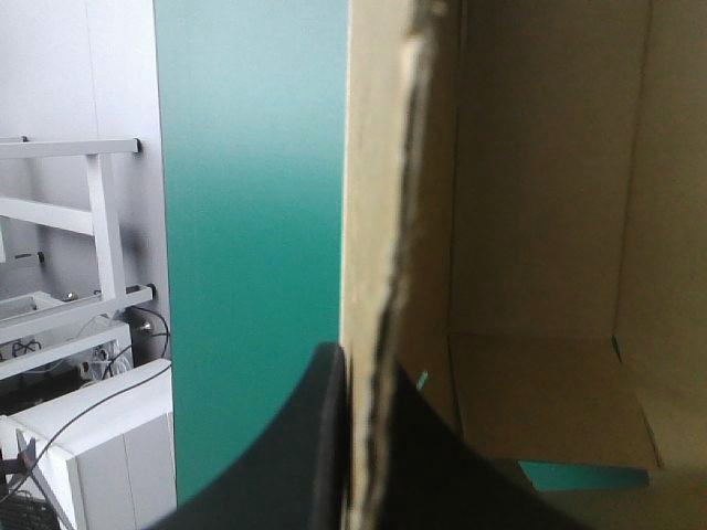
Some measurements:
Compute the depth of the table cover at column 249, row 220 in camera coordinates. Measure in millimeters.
About 516 millimeters.

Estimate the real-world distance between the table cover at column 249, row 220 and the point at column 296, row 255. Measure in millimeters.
About 67 millimeters.

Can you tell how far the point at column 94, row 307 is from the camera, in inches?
About 82.9 inches.

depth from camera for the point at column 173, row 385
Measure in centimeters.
About 65.0 centimeters.

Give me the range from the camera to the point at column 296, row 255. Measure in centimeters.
About 48.3 centimeters.

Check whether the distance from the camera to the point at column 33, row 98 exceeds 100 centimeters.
Yep.

